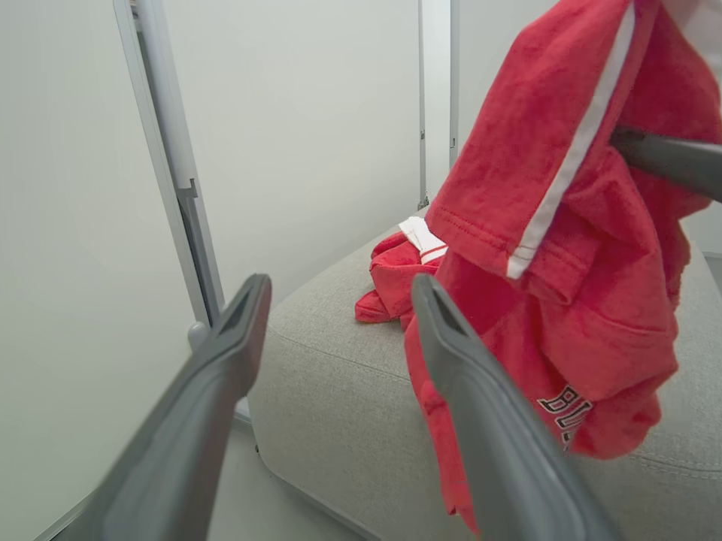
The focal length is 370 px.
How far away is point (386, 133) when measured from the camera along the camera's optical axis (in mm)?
1186

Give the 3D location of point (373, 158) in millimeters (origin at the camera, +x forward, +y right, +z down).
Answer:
(1137, 41, -352)

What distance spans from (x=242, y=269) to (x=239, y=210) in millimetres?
122

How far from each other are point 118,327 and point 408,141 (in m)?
1.106

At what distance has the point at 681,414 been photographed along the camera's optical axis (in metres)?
0.284

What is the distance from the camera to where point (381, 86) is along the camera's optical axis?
1110 mm

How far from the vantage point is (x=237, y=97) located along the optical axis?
677 mm

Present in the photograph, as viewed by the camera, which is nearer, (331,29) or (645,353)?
(645,353)

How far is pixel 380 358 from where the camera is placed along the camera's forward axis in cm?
39.5

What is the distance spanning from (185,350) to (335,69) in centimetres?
74.7

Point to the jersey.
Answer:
(571, 300)

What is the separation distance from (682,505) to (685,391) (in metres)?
0.087

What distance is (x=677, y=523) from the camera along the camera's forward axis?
10.22 inches

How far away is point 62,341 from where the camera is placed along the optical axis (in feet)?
1.626

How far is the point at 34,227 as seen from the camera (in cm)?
44.6

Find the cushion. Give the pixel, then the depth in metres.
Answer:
[337,376], 0.415 metres

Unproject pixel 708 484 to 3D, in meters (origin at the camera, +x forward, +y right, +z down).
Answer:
(0.255, 0.246, 0.152)

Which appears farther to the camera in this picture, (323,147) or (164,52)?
(323,147)

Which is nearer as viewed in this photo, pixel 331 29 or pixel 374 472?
pixel 374 472
